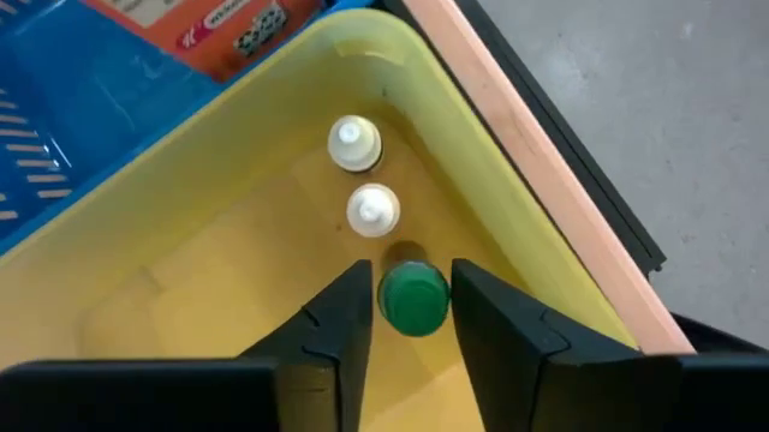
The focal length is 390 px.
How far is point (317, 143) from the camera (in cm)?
15.6
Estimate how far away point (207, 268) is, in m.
0.162
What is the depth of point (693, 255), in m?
0.954
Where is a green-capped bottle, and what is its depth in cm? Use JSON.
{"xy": [413, 299], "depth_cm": 9.6}
